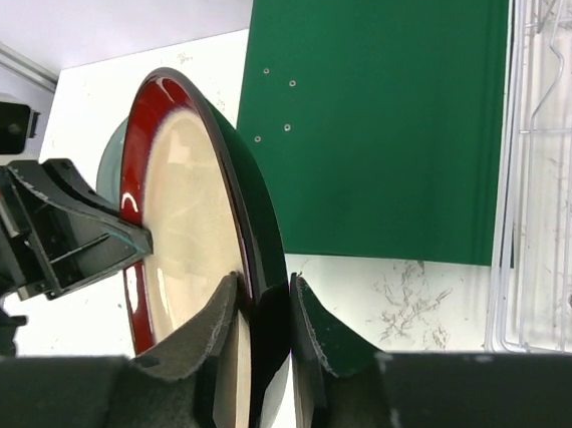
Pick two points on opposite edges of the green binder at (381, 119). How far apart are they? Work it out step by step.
True span ≈ 27.0 cm
Edges: (239, 111), (501, 127)
Span in pixels = √((501 - 239)² + (127 - 111)²) = 262 px
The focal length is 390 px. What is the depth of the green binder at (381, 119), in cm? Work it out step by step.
Depth = focal length · true span / span in pixels = 390 · 27.0 / 262 = 40.2 cm
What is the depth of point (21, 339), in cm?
65.8
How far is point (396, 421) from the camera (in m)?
0.039
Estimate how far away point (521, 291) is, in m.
0.353
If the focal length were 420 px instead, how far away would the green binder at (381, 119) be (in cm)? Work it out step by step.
Depth = focal length · true span / span in pixels = 420 · 27.0 / 262 = 43.3 cm
